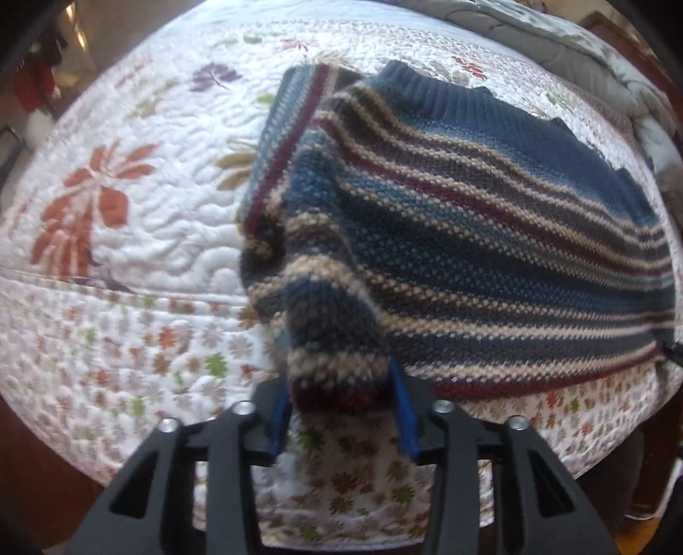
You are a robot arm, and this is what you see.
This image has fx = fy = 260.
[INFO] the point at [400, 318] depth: 12.6 centimeters.
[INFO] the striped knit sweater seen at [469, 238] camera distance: 12.9 centimeters.
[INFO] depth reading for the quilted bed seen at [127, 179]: 14.5 centimeters.
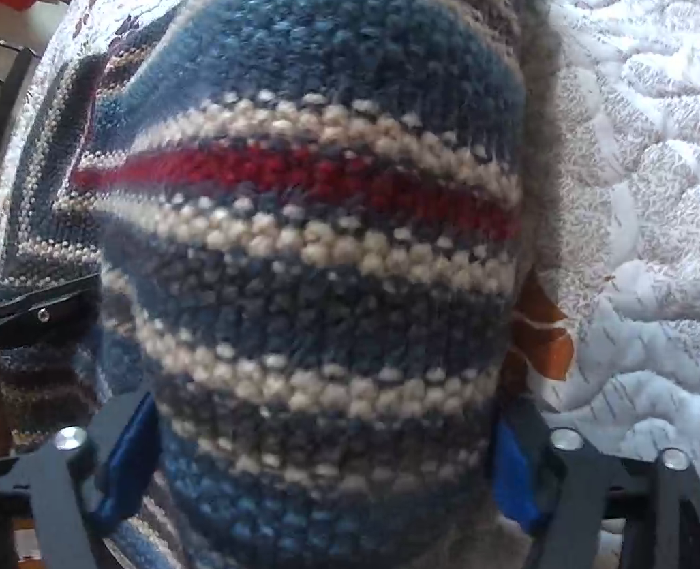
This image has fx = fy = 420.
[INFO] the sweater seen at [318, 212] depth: 6.4 centimeters.
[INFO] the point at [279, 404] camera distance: 6.6 centimeters.
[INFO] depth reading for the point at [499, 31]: 8.1 centimeters.
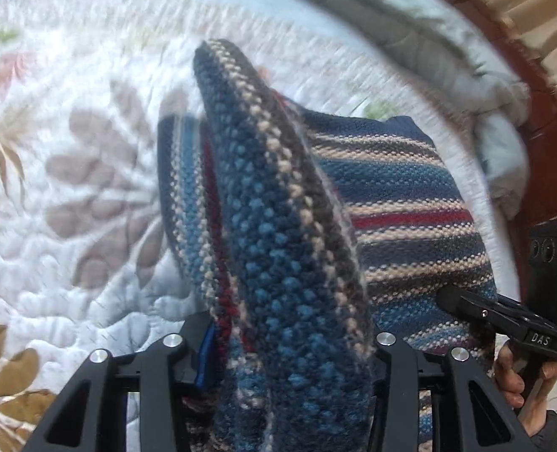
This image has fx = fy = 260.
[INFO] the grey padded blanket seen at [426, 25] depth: 43.4 centimeters.
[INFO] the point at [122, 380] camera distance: 6.1 centimeters.
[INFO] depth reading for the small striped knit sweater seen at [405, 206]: 16.4 centimeters.
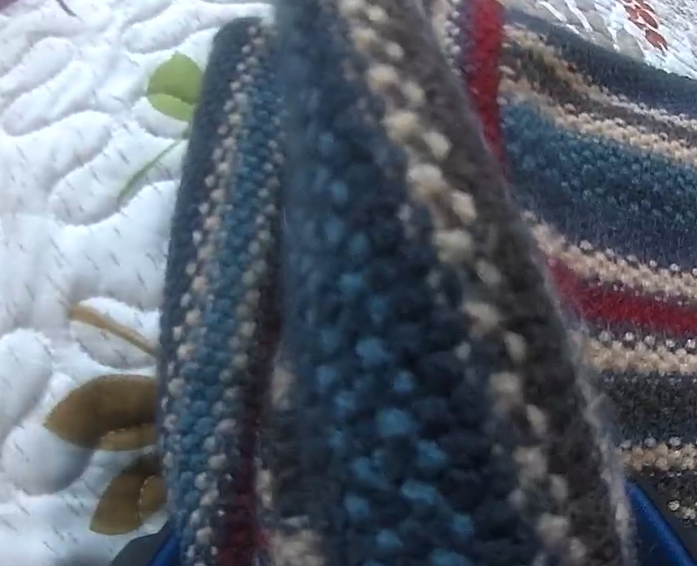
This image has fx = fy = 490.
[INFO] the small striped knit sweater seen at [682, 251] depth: 10.5 centimeters.
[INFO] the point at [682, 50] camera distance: 29.5 centimeters.
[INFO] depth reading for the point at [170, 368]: 9.4 centimeters.
